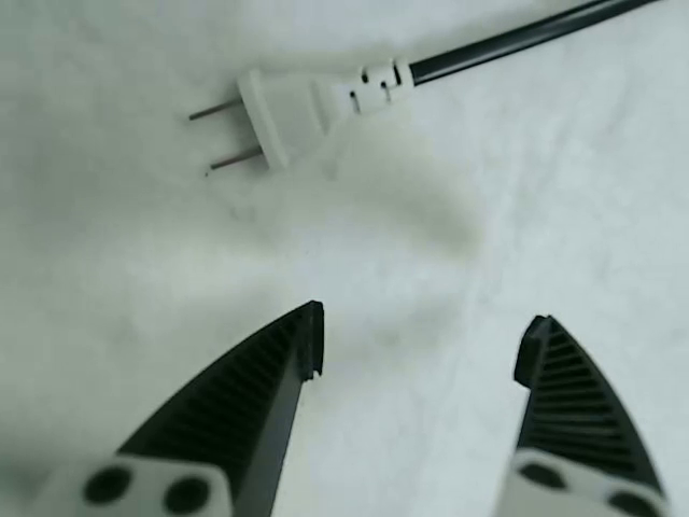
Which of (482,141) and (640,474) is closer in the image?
(640,474)

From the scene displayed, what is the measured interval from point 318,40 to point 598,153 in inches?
3.12

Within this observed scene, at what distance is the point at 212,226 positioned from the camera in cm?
14.4

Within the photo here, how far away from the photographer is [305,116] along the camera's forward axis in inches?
4.82

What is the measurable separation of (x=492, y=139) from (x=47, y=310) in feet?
0.478

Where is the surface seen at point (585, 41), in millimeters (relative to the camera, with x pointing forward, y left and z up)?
(120, -60, 52)

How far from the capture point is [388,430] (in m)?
0.173

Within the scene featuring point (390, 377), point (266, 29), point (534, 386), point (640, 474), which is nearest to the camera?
point (640, 474)

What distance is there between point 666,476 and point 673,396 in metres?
0.038

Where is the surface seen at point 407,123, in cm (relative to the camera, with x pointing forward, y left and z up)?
(12.9, -1.8, 3.4)

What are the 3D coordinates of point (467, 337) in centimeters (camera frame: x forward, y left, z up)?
(15.6, -4.1, -2.7)

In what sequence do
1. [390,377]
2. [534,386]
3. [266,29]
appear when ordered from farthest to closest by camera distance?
[390,377] > [266,29] > [534,386]

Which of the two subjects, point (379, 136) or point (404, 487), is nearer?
point (379, 136)

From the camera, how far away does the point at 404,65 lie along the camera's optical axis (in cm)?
11.8

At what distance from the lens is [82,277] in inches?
6.01

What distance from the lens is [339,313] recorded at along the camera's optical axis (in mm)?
154

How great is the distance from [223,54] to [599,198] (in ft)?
0.354

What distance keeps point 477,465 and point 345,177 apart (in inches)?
4.63

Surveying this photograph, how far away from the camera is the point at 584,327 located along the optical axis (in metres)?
0.153

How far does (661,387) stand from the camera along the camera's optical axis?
6.35 inches

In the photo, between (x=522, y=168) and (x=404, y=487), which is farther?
(x=404, y=487)

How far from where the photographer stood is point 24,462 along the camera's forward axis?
7.35 inches
